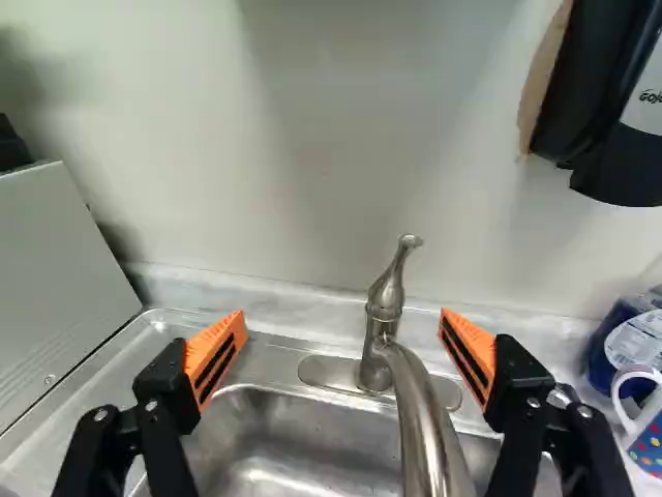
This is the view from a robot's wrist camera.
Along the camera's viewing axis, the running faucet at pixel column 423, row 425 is 6.5in out.
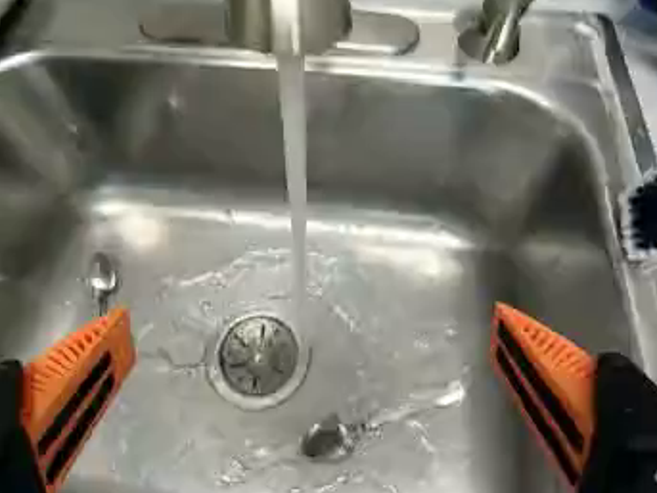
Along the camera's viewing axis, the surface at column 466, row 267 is 20.6in out.
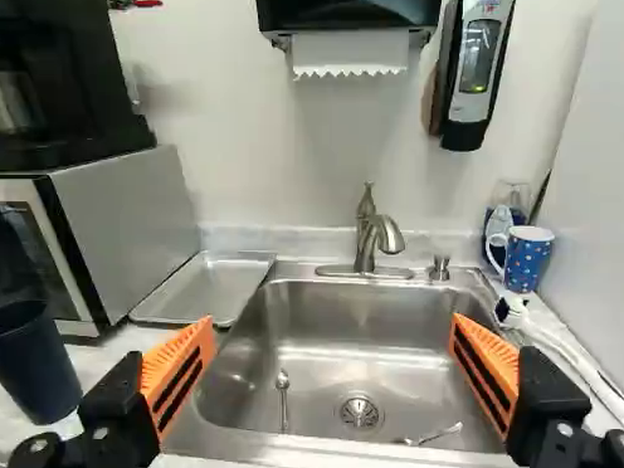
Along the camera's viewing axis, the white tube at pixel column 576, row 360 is 18.0in out.
